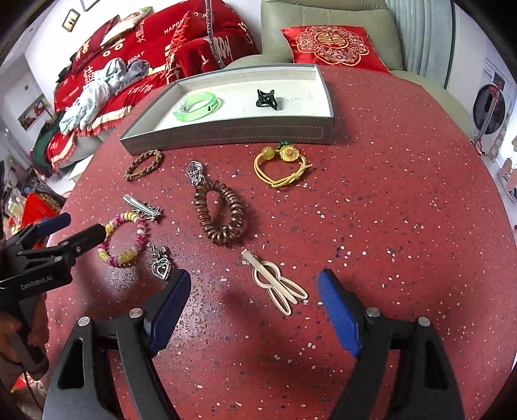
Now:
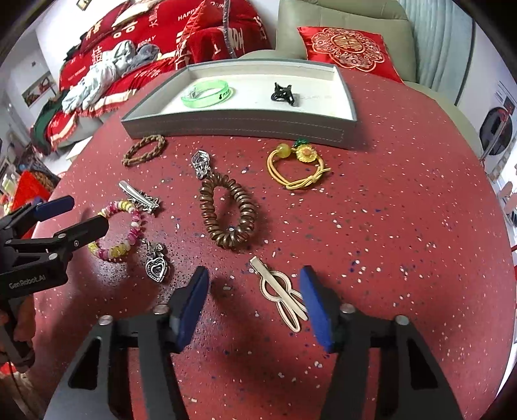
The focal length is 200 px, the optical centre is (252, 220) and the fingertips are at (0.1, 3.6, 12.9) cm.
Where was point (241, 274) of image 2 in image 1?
[235, 266]
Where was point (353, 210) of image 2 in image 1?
[336, 200]
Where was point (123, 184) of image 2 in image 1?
[127, 197]
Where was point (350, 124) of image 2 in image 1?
[328, 121]
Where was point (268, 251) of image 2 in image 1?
[258, 244]
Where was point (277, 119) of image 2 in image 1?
[261, 124]
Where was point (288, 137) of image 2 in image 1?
[272, 140]
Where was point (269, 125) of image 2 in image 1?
[255, 131]
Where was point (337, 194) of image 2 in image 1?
[320, 187]
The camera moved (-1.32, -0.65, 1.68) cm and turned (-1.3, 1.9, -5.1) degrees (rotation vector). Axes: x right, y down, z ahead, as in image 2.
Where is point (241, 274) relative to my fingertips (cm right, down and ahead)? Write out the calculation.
Same point in image 1: (235, 266)
Lens distortion: small
Corrected for the turn = (235, 266) rotated by (1.3, -1.9, 5.1) degrees = (225, 259)
Shift in x = 225 - 241 = -16 px
Pixels from centre = 225 - 252 = -27 px
Depth = (focal length × move right - pixels from centre × move ahead) / shift = (200 × (-1.32) - (-27) × 1.68) / (-16) = (-264 - (-45.36)) / (-16) = -218.64 / (-16) = 13.7 cm
Right of the camera = (x - centre x) × depth / focal length = (241 - 252) × 13.7 / 200 = -0.8 cm
Down from the camera = (y - centre y) × depth / focal length = (274 - 220) × 13.7 / 200 = 3.7 cm
Offset = (right, down, depth) - fingertips = (-0.8, 3.7, 13.7) - (0.1, 3.6, 12.9) = (-0.9, 0.1, 0.8) cm
Would closing now pinch that exact spot? maybe
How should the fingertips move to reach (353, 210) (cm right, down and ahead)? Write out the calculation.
Same point in image 1: (336, 200)
Lens distortion: too large to triangulate
Depth ≈ 14.8 cm
Right of the camera ≈ 8.3 cm
Down from the camera ≈ -0.9 cm
Offset = (right, down, depth) - fingertips = (8.3, -0.9, 14.8) - (0.1, 3.6, 12.9) = (8.2, -4.5, 1.9) cm
Would closing now pinch that exact spot? no
